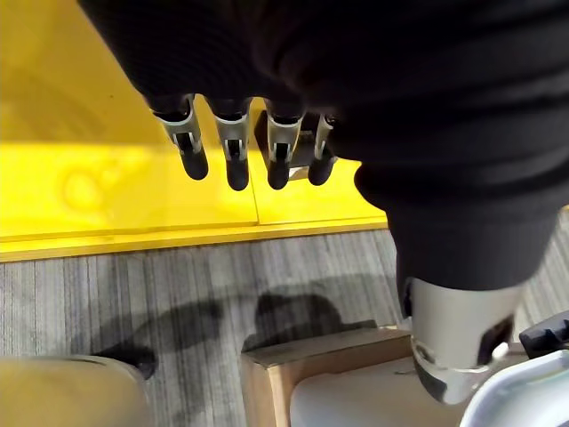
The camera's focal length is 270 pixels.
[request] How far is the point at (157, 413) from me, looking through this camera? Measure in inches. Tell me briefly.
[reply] The depth is 19 inches.
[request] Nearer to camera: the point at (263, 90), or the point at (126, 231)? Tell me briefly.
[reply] The nearer one is the point at (263, 90).
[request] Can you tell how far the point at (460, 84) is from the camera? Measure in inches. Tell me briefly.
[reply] Somewhere near 2 inches.
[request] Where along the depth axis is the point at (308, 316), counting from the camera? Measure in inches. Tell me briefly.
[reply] Looks like 24 inches.
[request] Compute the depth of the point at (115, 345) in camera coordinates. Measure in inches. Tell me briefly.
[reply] About 19 inches from the camera.
